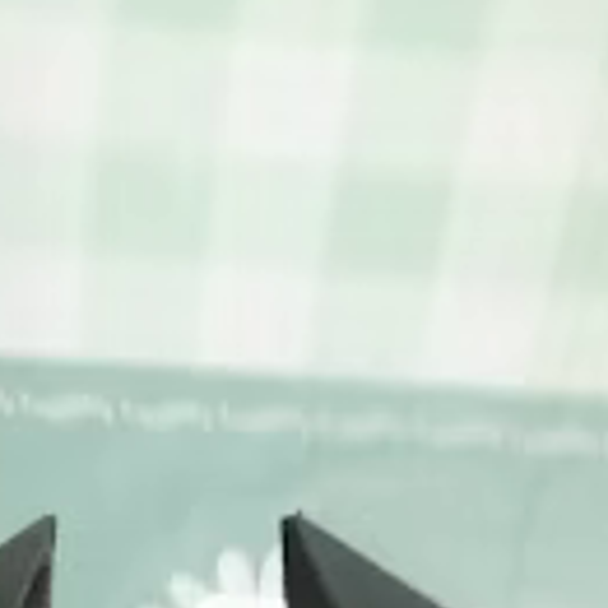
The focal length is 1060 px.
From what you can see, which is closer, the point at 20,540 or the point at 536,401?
the point at 20,540

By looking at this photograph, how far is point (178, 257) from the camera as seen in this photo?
1.213ft

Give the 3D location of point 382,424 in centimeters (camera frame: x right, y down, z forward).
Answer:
(2.9, 4.5, 40.4)

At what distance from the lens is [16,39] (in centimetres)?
34.0

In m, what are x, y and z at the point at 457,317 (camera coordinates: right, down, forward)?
(0.055, 0.005, 0.397)

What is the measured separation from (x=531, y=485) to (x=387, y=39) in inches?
7.06

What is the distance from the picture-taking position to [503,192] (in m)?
0.388

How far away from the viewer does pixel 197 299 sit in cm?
37.5

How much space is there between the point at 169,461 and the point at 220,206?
98 mm

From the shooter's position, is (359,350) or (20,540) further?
(359,350)

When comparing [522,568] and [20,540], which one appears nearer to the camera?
[20,540]

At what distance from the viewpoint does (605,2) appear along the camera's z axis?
376 mm

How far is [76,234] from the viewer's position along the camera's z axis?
0.361 meters

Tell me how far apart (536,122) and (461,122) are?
0.026 m

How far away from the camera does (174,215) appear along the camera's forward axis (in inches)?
14.39

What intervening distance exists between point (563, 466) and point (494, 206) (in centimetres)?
10.8

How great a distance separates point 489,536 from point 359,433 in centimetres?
7.1

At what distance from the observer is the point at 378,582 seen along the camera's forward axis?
6.41 inches

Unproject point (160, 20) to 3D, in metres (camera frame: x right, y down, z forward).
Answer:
(-0.047, -0.092, 0.348)

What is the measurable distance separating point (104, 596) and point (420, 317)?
6.38 inches

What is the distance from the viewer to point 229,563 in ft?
1.347
